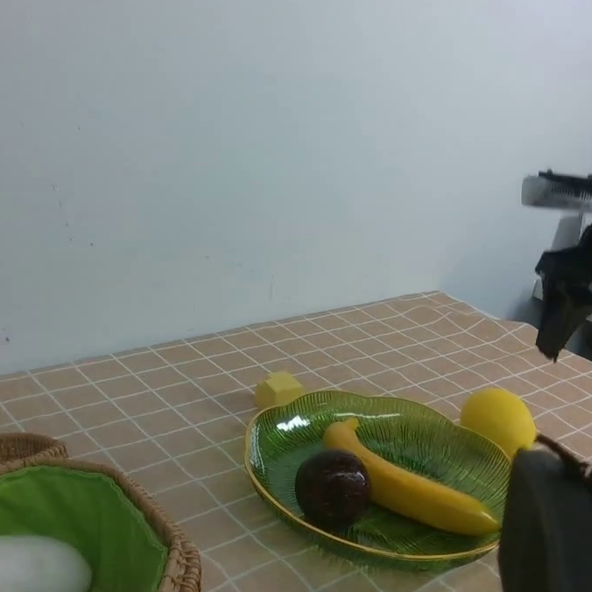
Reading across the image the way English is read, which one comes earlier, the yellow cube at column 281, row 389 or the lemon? the yellow cube
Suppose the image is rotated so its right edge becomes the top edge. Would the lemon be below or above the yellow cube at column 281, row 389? above
